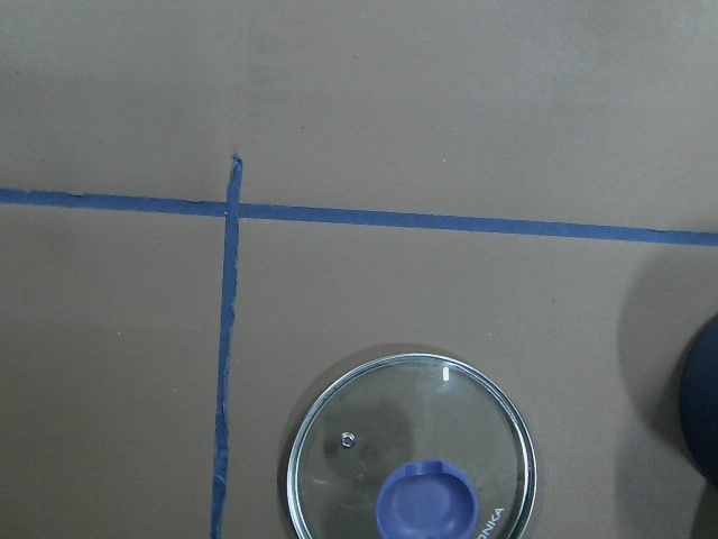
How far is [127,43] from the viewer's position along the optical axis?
349mm

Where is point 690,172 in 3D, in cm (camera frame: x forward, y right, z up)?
(38.5, 24.5, 7.4)

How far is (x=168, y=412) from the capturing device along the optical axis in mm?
353

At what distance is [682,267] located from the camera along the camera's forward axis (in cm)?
38.5

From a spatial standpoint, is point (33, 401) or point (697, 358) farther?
point (697, 358)

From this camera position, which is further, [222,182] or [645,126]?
[645,126]

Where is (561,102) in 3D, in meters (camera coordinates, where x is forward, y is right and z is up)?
(0.376, 0.146, 0.122)

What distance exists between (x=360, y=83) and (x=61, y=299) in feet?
0.818

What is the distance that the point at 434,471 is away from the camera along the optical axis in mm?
316

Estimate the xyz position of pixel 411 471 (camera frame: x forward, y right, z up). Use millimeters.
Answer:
(314, 31, -119)

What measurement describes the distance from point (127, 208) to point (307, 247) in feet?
0.405

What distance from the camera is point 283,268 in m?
0.359

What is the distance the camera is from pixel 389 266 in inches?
14.40

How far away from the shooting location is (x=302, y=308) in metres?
0.361

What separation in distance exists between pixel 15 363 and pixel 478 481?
12.85 inches

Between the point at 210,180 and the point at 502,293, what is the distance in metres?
0.218

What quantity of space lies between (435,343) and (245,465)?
156mm

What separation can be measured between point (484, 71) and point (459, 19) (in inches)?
1.58

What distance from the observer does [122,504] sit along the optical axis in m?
0.351

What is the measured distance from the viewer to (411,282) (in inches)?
14.46

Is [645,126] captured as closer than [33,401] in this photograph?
No
